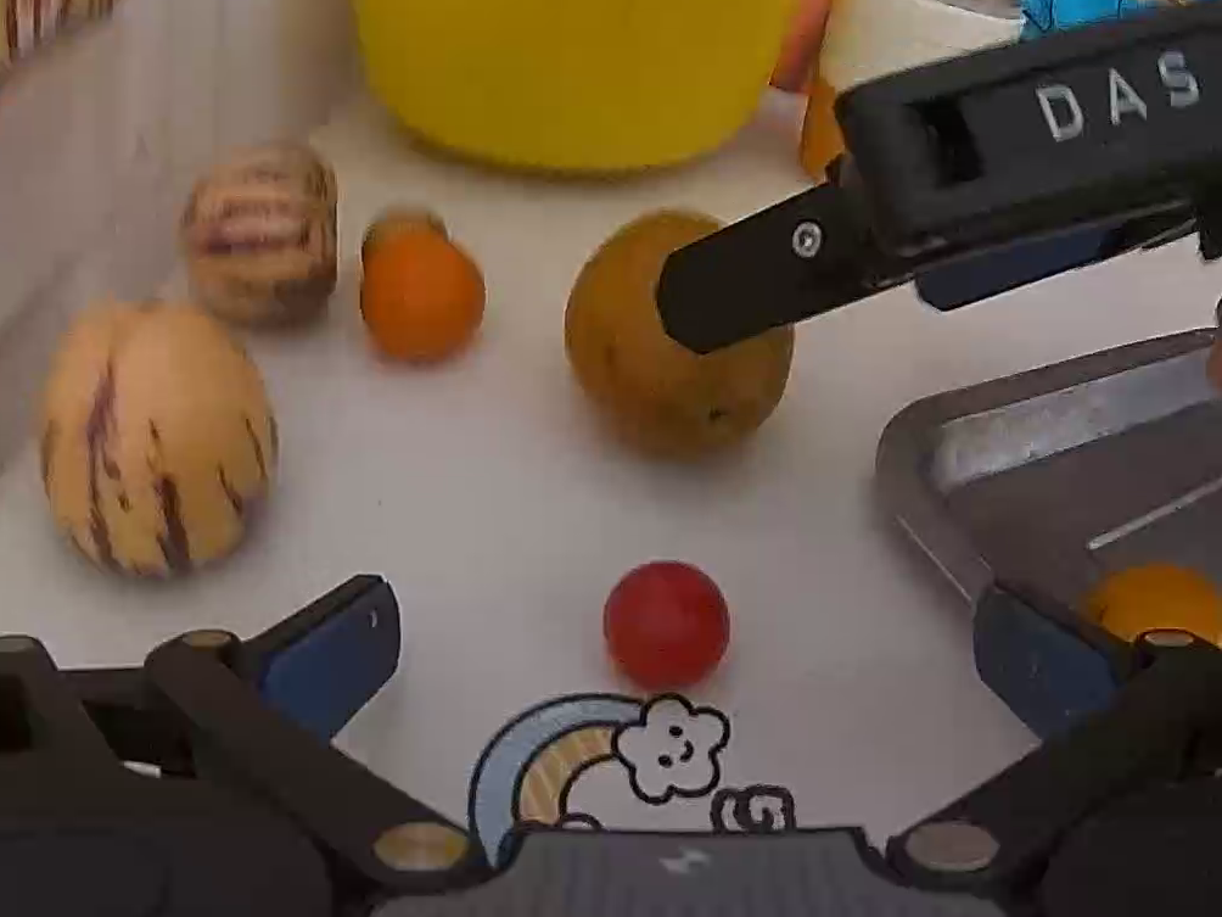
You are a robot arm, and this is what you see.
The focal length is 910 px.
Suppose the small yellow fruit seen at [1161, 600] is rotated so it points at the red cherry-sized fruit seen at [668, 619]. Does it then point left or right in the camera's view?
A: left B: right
A

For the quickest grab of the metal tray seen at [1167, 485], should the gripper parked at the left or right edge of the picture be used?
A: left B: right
B

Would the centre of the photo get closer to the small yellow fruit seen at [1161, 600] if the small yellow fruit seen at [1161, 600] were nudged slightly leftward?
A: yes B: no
A

